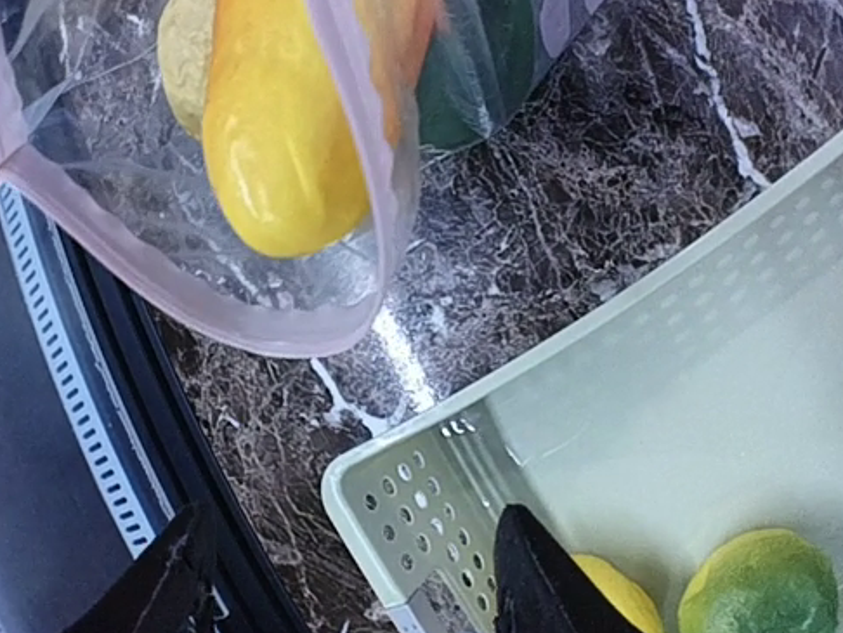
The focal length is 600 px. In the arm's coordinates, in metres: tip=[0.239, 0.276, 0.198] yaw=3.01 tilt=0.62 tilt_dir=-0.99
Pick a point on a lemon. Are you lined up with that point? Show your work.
Lemon: pixel (640, 606)
Spot straight below the gripper: (488, 397)
Gap right in the picture ~ 0.065 m
Gap up in the picture ~ -0.108 m
Picture right, in the arm's axes = (cos(yaw), sin(yaw)) = (cos(3.01), sin(3.01)) = (-0.991, 0.131)
Picture up, in the arm's axes = (-sin(yaw), cos(yaw)) = (-0.131, -0.991)
Move = gap right * picture right + gap up * picture up = 0.065 * (-0.991, 0.131) + (-0.108) * (-0.131, -0.991) = (-0.050, 0.116) m
New position = tip + move = (0.239, 0.276) + (-0.050, 0.116) = (0.189, 0.392) m
Length of the move = sqrt((-0.050)**2 + 0.116**2) = 0.126 m
Lined up (within 0.02 m)? 0.126 >= 0.02, so no
